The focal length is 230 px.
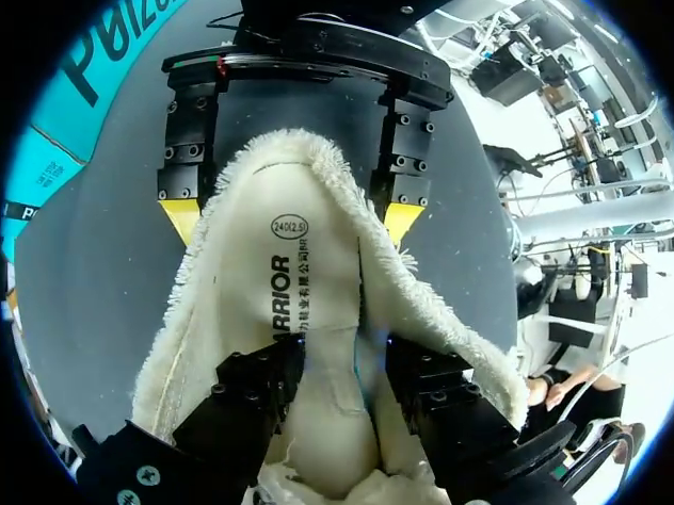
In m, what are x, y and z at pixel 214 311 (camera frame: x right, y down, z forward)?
(-0.056, 0.026, 0.089)

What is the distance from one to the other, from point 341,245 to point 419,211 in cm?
4.1

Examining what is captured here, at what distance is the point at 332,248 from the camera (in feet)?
0.349

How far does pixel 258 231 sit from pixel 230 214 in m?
0.016

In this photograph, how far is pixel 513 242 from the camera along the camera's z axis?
0.707 meters

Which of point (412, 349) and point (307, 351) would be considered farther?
point (307, 351)

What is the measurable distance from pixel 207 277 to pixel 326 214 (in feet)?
0.200

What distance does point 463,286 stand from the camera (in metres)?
0.151

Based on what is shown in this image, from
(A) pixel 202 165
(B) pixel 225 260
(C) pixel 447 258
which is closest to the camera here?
(A) pixel 202 165

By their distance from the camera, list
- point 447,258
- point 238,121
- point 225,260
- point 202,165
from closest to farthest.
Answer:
point 202,165 → point 225,260 → point 238,121 → point 447,258

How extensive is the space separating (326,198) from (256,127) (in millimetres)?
76

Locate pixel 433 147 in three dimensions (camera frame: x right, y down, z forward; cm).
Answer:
(7.5, -8.4, 15.3)

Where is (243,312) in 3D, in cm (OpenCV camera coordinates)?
(-4.5, 2.9, 9.9)

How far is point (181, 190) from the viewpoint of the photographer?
7.1cm

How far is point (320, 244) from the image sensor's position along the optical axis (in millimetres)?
106

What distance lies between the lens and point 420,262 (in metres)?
0.142

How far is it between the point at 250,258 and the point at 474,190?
177 millimetres

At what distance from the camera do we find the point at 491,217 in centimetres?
16.4

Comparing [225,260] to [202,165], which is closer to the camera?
[202,165]

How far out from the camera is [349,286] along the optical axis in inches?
4.23

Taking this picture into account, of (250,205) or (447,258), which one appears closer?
(250,205)

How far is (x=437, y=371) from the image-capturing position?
6.6 cm

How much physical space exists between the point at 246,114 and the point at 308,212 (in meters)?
0.089
